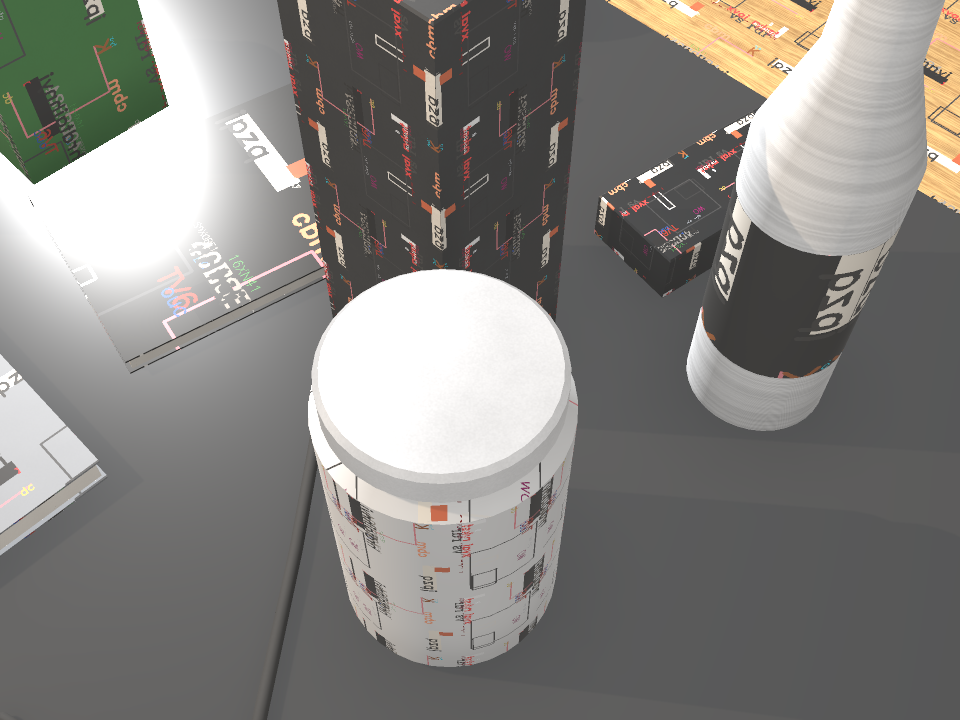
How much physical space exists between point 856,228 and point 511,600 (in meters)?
0.17

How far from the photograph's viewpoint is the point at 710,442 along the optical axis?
18.58 inches

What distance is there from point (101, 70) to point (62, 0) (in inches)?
1.76

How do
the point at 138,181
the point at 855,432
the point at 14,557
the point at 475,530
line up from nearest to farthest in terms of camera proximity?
the point at 475,530, the point at 14,557, the point at 855,432, the point at 138,181

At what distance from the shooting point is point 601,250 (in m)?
0.53

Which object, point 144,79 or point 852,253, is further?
point 144,79

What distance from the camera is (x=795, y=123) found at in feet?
1.17

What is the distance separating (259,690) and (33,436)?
145 millimetres

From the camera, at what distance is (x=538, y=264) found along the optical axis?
1.486 feet

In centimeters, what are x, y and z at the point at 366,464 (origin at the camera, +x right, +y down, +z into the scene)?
(-3.1, 2.9, 30.5)

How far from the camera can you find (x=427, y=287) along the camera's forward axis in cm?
33.8

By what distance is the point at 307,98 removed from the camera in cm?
38.9

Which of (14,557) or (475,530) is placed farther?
(14,557)

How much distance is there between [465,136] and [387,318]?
67 mm

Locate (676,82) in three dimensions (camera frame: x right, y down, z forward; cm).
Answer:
(10.6, -15.0, 60.1)

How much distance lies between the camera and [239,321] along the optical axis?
0.51 m

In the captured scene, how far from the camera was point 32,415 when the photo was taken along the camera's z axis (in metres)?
0.46
